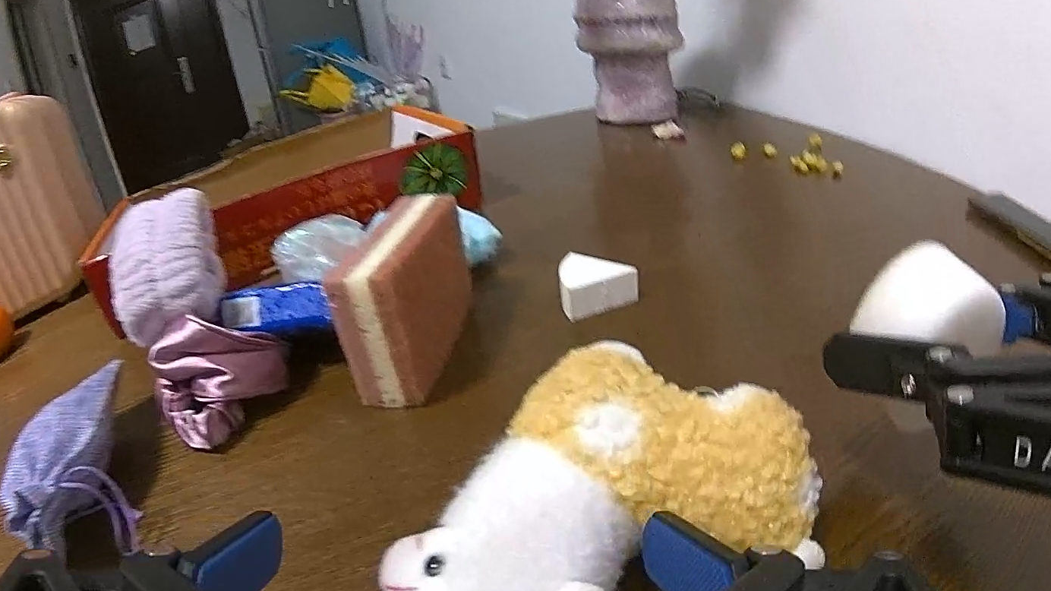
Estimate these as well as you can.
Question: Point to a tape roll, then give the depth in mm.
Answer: I don't see a tape roll.

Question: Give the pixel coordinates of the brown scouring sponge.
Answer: 402,309

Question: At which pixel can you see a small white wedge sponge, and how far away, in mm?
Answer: 598,286, 296 mm

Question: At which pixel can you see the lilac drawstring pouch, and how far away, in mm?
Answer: 64,453, 217 mm

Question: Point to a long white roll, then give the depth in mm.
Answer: I can't find the long white roll in this picture.

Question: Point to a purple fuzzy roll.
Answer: 163,263

